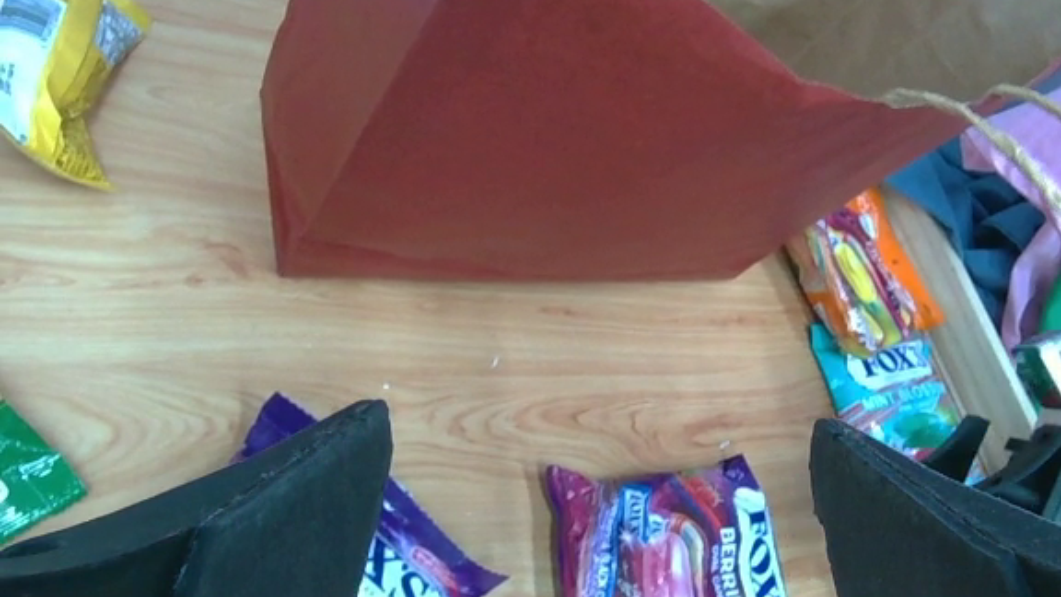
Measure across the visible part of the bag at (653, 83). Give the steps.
Physical size ~ 37.6 cm
Endpoints: (264, 83), (997, 83)
Size in the image = 997 - 264 = 733 px
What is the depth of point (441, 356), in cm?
39.2
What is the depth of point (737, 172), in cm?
30.7
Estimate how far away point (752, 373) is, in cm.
51.3
